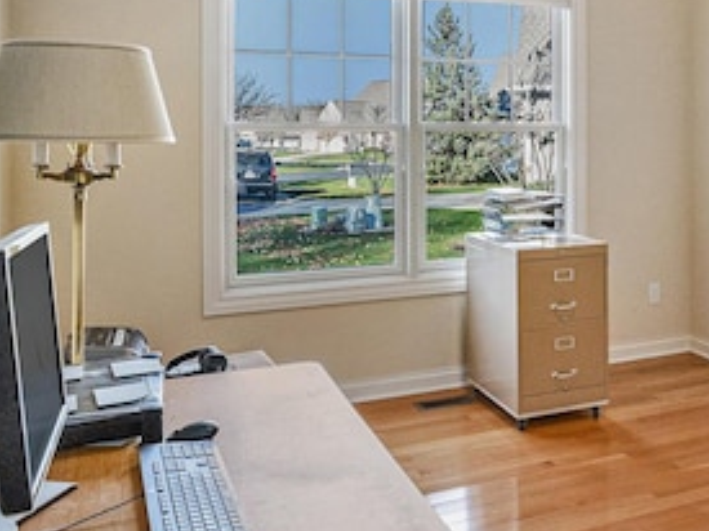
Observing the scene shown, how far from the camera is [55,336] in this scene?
165 centimetres

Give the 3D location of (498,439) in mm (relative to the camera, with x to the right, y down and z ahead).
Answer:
(616, 718, 3507)

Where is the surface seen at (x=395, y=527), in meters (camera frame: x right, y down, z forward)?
(0.07, 0.38, 1.29)

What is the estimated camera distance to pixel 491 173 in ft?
13.9

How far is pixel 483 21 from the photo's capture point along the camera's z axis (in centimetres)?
410

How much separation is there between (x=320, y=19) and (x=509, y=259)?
4.72 feet

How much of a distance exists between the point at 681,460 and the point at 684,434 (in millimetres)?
276

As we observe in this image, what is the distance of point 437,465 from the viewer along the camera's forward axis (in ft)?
10.8

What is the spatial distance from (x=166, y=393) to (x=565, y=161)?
2.80m

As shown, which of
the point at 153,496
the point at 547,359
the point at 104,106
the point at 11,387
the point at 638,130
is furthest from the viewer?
the point at 638,130

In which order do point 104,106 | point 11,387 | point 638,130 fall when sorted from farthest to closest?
point 638,130 > point 104,106 > point 11,387

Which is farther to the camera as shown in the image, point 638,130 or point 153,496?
point 638,130

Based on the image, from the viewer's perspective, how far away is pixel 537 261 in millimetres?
3540

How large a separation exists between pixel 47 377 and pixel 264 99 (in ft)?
8.41

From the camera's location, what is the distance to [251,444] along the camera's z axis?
1.68 metres

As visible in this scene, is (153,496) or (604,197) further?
(604,197)

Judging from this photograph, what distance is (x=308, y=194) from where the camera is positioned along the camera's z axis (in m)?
4.03

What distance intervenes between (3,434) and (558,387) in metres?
2.80

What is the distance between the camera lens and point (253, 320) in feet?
13.0

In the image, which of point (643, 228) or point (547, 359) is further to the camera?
point (643, 228)

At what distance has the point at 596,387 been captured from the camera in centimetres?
367

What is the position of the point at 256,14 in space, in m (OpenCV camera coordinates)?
(-0.44, -1.16, 3.82)

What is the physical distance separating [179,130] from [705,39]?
2801 mm
